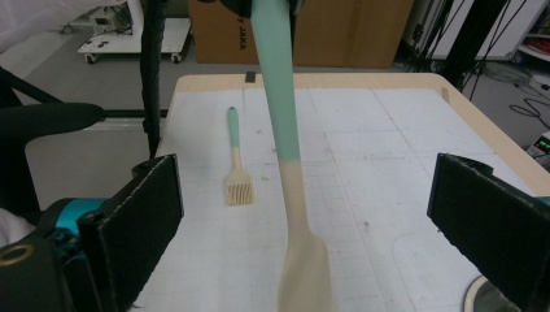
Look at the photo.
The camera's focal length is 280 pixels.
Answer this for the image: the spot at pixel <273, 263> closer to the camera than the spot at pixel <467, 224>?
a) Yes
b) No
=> b
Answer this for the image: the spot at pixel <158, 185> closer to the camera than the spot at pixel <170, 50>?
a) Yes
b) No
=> a
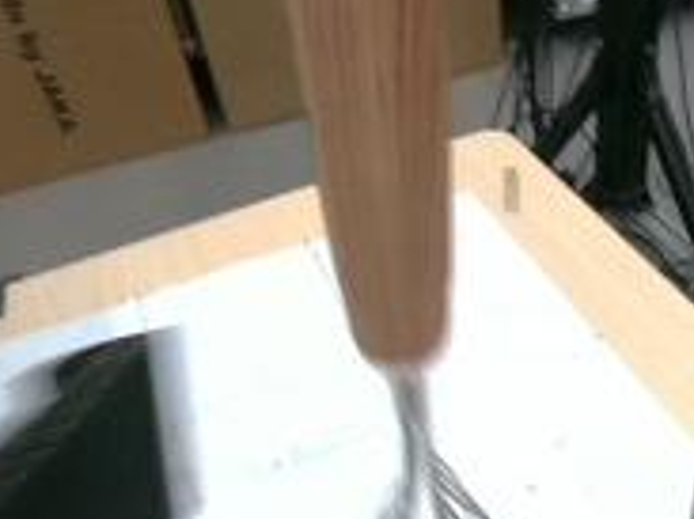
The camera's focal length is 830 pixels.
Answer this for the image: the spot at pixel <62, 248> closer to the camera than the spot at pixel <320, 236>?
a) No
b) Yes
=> a
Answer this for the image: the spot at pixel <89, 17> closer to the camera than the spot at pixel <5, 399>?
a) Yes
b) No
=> b
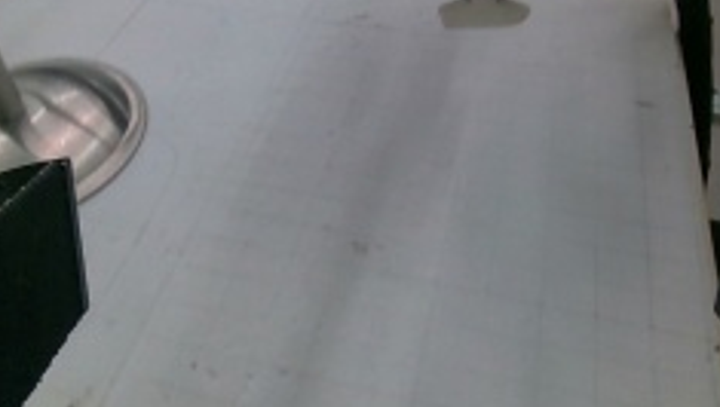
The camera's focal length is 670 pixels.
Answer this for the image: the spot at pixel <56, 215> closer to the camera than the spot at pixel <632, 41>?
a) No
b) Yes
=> b
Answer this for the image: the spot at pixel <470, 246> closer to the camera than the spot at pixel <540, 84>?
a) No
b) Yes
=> b
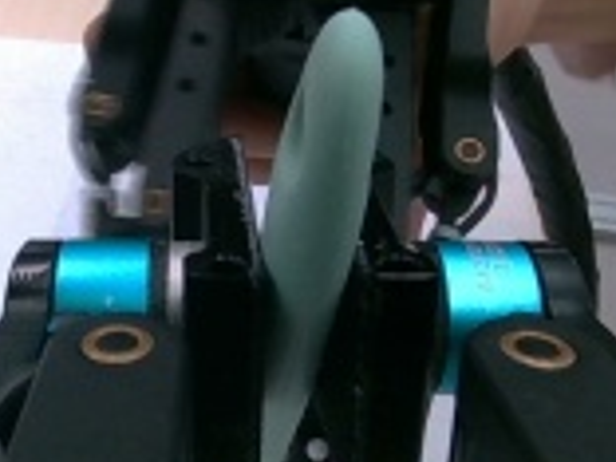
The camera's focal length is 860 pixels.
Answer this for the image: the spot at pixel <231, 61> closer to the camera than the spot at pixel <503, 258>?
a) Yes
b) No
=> b
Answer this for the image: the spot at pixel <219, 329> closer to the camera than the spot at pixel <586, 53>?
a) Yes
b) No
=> a
